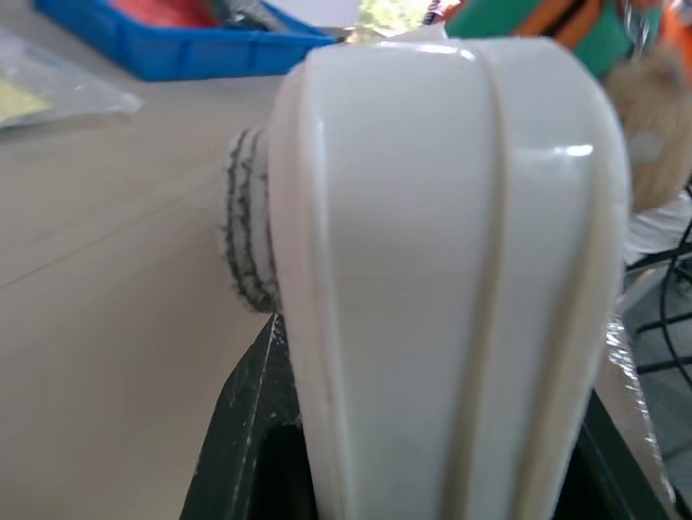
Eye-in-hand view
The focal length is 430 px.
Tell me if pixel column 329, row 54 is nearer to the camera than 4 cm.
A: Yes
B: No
B

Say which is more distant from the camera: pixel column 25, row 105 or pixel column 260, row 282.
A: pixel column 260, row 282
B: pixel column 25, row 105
B

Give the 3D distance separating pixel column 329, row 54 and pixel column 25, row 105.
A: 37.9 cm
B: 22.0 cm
A

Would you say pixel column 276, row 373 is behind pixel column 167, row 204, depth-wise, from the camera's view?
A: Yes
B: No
B

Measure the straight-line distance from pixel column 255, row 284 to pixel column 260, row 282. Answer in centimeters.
0.1 cm

